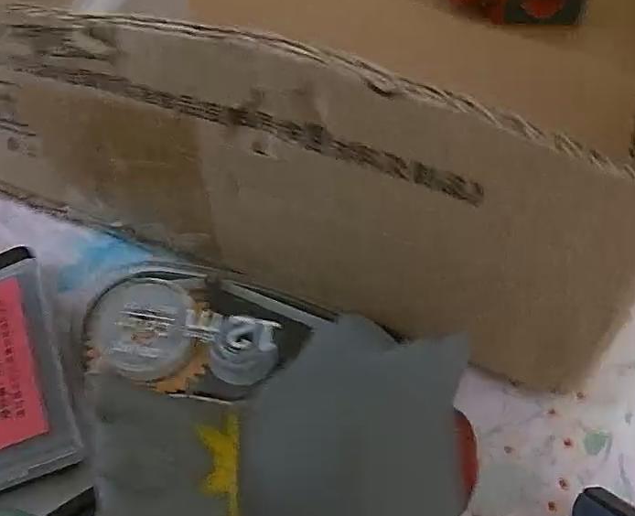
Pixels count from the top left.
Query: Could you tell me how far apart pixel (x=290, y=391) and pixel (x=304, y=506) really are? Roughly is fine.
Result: 0.02 metres
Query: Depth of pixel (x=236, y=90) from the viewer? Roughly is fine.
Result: 0.13 metres
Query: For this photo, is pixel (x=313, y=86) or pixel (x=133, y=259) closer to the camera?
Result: pixel (x=313, y=86)
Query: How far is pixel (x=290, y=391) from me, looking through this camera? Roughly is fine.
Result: 0.13 metres
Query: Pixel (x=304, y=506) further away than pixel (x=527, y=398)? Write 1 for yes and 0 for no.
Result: 0
